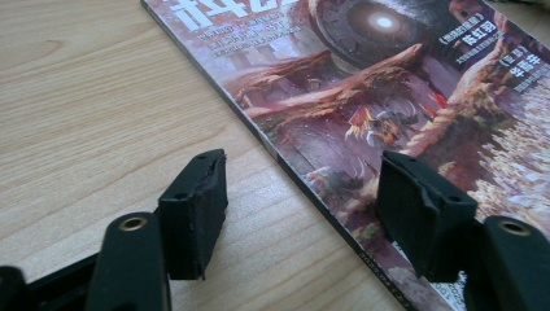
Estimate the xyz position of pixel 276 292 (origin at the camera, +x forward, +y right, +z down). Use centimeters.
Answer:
(9.1, 0.1, 4.4)

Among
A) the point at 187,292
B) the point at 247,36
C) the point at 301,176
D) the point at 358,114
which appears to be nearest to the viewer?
the point at 187,292

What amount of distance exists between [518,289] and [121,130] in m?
0.134

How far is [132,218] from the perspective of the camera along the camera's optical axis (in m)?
0.065

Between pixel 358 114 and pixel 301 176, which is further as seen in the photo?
pixel 358 114

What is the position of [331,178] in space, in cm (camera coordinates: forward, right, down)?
(11.5, 2.3, 0.9)

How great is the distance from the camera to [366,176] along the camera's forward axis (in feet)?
0.384

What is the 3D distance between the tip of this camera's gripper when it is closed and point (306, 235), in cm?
2.4

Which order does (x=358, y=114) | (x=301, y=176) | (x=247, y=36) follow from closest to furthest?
(x=301, y=176)
(x=358, y=114)
(x=247, y=36)

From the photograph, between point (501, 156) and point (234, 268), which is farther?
point (501, 156)

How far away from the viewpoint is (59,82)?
0.434ft

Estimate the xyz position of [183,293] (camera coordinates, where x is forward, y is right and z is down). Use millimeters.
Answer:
(87, -28, 43)

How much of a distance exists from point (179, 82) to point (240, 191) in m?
0.069

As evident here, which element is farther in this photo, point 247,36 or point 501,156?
point 247,36

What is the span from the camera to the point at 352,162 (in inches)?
4.75

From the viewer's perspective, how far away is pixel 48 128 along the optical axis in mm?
117

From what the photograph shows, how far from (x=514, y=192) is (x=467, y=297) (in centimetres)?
8.2

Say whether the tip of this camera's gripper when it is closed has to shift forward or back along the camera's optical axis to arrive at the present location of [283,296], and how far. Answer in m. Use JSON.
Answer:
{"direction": "back", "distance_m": 0.022}

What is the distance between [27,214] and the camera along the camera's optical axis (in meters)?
0.096

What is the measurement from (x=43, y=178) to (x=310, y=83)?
0.122 m

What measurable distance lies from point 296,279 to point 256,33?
136mm

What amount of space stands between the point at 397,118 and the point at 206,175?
10.1 cm

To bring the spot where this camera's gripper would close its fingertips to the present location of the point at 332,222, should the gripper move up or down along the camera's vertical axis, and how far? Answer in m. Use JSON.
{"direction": "down", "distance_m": 0.019}

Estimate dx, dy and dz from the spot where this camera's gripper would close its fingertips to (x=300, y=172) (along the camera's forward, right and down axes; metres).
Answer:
(0.002, 0.000, 0.000)

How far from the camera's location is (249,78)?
0.474 feet

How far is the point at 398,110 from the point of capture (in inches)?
5.49

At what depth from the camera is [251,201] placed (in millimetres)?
108
